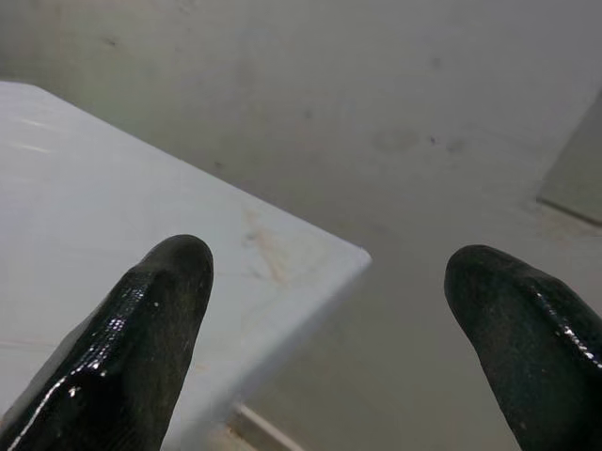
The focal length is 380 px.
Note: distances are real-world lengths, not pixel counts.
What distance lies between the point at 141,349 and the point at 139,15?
99.2cm

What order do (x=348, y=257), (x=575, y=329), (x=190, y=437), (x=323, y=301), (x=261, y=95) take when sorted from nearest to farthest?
(x=575, y=329) < (x=190, y=437) < (x=323, y=301) < (x=348, y=257) < (x=261, y=95)

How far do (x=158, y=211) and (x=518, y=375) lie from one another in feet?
1.297

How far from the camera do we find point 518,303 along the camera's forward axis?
7.5 cm

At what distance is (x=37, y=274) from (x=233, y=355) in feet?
0.511

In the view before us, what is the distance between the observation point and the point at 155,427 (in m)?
0.071

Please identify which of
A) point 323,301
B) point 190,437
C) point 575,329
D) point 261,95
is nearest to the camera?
point 575,329

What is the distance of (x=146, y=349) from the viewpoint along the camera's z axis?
0.064m

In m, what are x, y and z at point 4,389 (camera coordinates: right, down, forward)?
(-0.150, 0.082, 0.191)

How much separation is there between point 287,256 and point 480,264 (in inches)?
12.20

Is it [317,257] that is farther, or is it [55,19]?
[55,19]

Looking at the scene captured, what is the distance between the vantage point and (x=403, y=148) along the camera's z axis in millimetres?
666

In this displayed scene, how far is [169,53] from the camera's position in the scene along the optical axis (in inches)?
33.24

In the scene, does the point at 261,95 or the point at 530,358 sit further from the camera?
the point at 261,95

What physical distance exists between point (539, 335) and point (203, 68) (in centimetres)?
87.6

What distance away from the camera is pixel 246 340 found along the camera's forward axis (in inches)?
10.43

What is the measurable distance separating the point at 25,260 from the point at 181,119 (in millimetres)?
648

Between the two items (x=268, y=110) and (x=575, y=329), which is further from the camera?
(x=268, y=110)

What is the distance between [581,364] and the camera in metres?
0.060

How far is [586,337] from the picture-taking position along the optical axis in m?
0.062

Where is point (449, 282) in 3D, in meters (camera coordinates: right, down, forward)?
(0.039, 0.015, 0.103)

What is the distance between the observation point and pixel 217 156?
0.855m

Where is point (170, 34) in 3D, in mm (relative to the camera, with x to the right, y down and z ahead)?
(-295, -418, 833)
